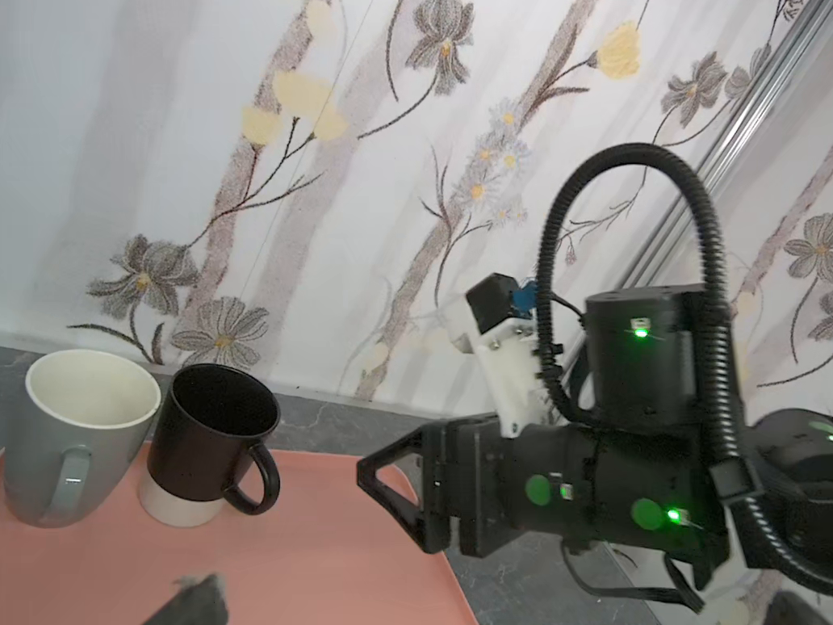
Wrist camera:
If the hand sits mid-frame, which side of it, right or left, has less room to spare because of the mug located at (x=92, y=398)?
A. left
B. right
A.
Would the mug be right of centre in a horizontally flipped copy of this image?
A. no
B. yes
B.
